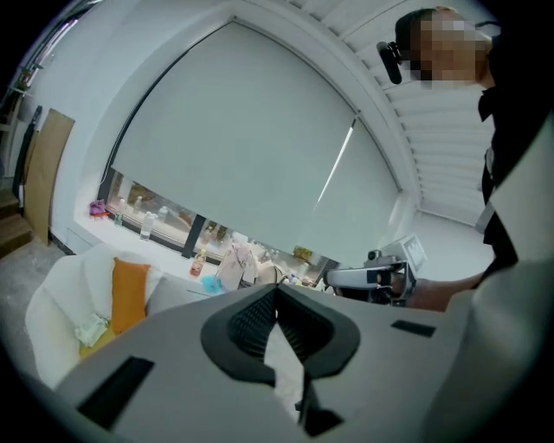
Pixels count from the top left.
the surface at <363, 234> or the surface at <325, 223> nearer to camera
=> The surface at <325, 223>.
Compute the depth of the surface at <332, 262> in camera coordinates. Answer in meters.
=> 1.66 m.
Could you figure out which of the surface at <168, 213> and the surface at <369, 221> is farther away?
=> The surface at <369, 221>.
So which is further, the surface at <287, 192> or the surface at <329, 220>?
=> The surface at <329, 220>.
